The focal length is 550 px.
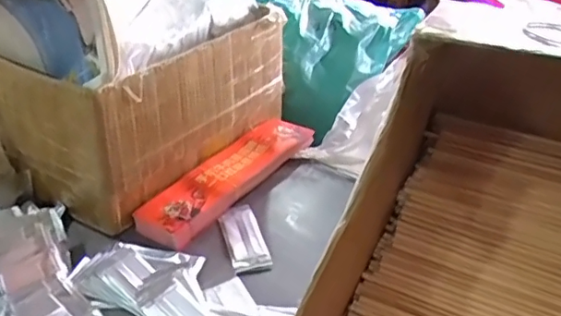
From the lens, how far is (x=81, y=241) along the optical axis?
744mm

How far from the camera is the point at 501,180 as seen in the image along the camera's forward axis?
68.2 centimetres

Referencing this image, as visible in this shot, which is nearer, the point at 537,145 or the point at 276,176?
the point at 537,145

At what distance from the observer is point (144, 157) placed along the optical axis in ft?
2.417

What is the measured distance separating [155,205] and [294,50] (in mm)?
459

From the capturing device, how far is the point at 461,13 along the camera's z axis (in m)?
0.742

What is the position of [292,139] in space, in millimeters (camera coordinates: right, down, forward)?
(21, -30, 917)

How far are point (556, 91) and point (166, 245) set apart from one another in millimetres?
535

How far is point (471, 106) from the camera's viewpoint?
30.08 inches

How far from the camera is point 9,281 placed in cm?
63.0

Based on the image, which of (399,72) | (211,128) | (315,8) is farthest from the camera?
(315,8)

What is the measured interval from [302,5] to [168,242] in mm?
646

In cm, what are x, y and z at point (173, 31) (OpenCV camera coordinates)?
(-15.5, -18.2, 79.6)

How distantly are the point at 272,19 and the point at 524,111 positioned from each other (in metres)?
0.401

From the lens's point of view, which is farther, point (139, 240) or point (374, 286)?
point (139, 240)

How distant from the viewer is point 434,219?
2.190ft

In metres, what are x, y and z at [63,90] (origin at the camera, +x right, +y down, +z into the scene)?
(-0.251, -0.079, 0.645)

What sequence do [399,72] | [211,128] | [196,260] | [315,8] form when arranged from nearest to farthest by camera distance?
[399,72]
[196,260]
[211,128]
[315,8]

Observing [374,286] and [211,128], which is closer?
[374,286]

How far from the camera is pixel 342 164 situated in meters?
0.920

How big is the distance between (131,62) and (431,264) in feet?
1.484

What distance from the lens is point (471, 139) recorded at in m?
0.738

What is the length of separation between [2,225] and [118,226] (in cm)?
13.6
